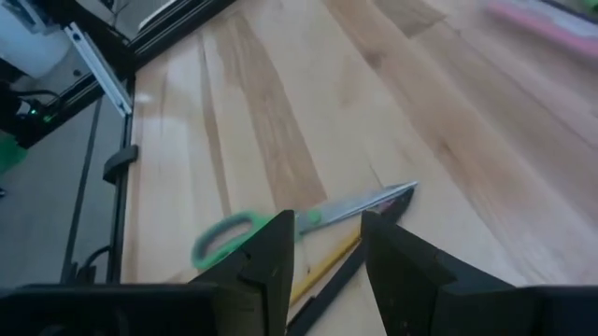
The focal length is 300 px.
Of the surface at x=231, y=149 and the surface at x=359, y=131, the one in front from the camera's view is the surface at x=359, y=131.
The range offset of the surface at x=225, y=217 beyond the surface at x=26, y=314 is 250 millimetres.
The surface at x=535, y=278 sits 167 millimetres from the camera.
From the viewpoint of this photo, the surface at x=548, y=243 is 172 millimetres away.
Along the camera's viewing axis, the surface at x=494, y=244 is 184 millimetres out.
